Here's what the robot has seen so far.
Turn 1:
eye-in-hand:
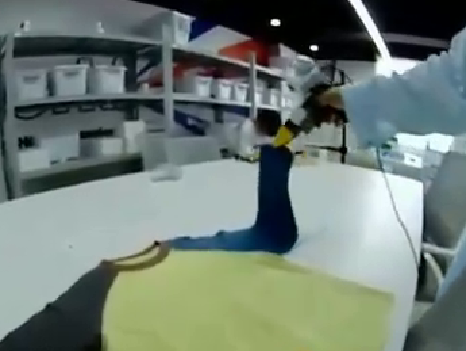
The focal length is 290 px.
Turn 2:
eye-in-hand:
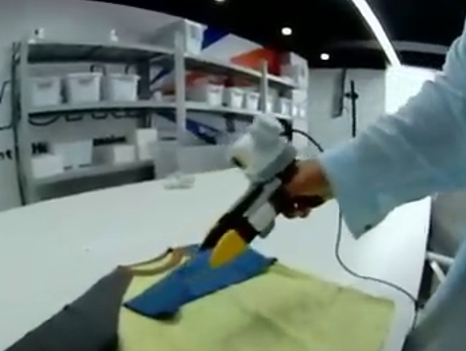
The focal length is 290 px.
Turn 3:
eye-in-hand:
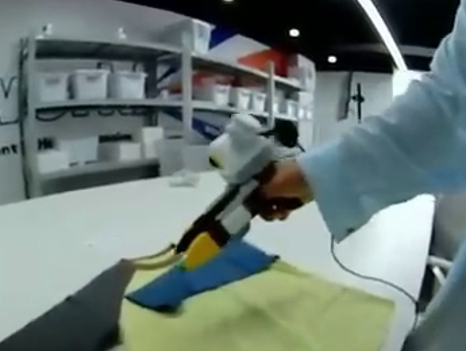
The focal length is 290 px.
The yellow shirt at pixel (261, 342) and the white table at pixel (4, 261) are 0.510 m apart.
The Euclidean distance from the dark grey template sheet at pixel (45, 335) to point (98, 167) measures 2.143 m.
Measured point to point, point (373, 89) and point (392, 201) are 5.967 m apart.
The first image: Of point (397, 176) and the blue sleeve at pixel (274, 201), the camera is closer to the blue sleeve at pixel (274, 201).
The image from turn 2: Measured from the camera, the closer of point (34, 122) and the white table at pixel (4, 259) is the white table at pixel (4, 259).
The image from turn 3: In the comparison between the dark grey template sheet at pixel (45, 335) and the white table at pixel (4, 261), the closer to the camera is the dark grey template sheet.
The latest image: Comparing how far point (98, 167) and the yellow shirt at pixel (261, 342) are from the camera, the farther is point (98, 167).
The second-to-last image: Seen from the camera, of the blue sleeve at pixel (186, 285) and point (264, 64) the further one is point (264, 64).
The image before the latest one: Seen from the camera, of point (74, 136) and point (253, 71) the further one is point (253, 71).
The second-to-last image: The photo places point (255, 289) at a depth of 0.434 m.
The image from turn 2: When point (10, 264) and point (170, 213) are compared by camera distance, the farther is point (170, 213).
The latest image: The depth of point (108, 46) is 2.252 m.
